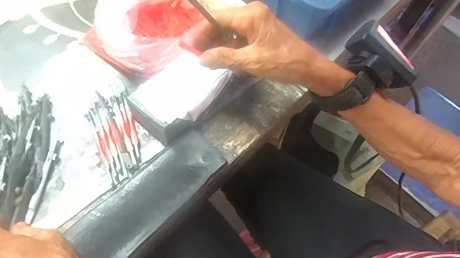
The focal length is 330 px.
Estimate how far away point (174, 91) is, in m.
0.343
